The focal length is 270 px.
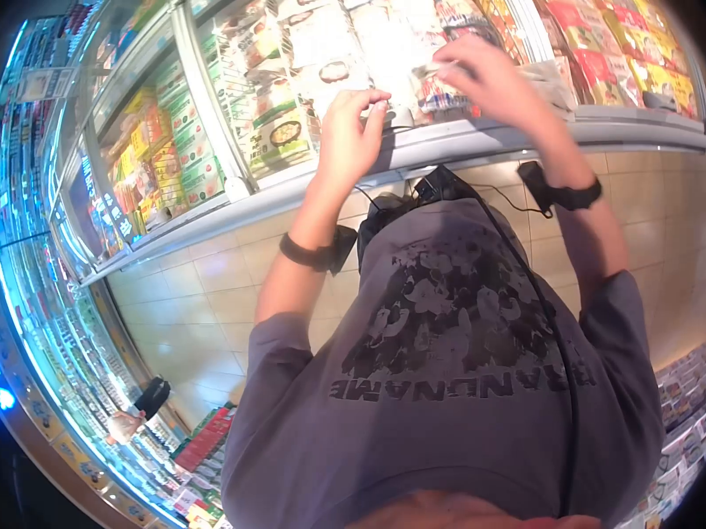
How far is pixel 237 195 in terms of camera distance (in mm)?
521

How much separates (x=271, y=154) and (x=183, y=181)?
57.0 cm

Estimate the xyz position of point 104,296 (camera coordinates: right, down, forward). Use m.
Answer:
(-3.879, 0.501, 2.884)

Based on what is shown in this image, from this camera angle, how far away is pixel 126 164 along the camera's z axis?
1063 mm

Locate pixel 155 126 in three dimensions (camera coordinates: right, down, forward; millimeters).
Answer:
(-860, -622, 847)

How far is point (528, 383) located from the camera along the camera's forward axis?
0.160 metres

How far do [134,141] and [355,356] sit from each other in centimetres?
147.1

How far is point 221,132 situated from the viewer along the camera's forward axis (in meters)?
0.456

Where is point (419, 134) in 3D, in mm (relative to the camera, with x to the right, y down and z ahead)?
(107, -205, 387)

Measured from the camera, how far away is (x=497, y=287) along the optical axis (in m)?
0.278

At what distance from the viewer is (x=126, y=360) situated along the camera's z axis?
3.163 metres

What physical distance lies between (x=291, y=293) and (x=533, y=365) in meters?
0.291

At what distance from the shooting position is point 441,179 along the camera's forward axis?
2.047 ft

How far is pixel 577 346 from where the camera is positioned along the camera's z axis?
0.165 meters

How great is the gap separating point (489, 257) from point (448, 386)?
219 mm

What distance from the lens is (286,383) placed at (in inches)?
10.36

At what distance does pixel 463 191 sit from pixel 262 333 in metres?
0.523
